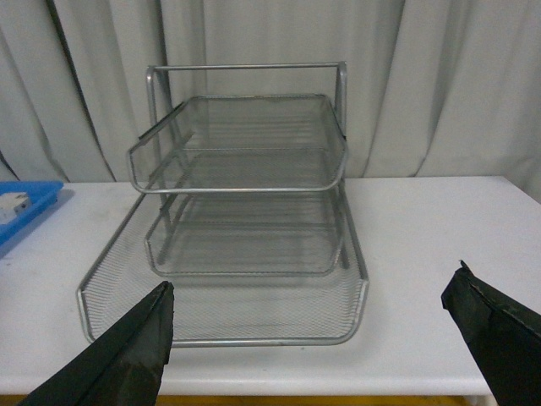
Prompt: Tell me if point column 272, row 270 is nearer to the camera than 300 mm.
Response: no

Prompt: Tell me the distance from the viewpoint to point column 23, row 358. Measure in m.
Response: 0.381 m

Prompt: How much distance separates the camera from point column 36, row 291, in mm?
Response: 470 mm

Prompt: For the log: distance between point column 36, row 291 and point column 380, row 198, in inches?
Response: 23.1 in

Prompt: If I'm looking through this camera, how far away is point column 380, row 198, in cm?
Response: 65.1 cm

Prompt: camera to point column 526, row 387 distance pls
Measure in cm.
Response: 7.4 cm

